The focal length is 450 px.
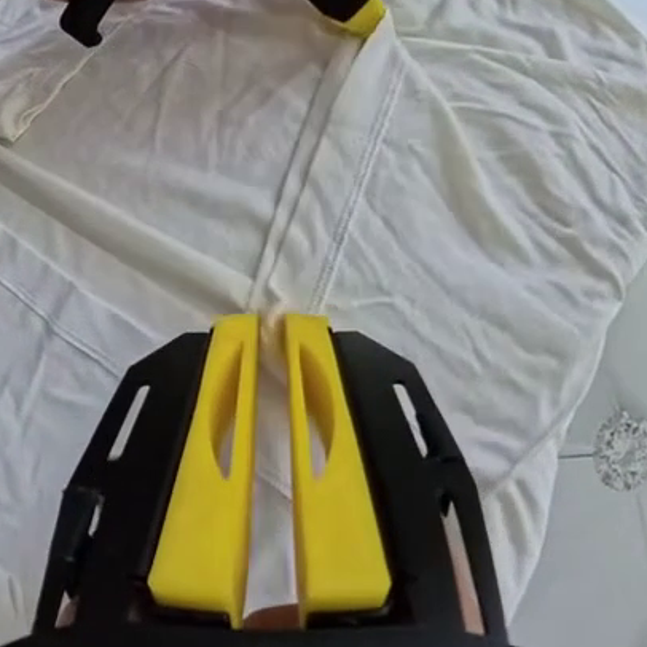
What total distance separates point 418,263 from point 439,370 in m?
0.05

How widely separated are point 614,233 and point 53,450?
298 millimetres

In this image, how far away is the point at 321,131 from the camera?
0.22 metres

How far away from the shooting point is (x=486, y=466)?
180 mm

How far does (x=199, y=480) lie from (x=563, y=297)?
7.22 inches

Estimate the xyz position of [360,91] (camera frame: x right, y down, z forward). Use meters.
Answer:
(0.023, -0.124, 0.225)

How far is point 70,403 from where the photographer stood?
0.20m

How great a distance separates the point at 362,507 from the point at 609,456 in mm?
171

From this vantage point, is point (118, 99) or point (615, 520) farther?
point (118, 99)

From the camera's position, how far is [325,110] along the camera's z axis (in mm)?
224

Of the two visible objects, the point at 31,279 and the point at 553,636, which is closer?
the point at 553,636

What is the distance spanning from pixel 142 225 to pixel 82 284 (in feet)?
0.15

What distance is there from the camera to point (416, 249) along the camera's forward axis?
20.4cm

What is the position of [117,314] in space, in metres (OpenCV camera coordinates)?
(-0.102, -0.005, 0.206)

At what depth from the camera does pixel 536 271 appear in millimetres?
198

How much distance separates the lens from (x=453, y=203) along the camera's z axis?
0.21 metres

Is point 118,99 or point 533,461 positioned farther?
point 118,99

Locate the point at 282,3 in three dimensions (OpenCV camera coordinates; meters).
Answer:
(-0.019, -0.202, 0.243)

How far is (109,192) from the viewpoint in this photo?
22.1cm

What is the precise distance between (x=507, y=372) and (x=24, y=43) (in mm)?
387

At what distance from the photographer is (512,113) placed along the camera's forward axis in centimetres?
21.6
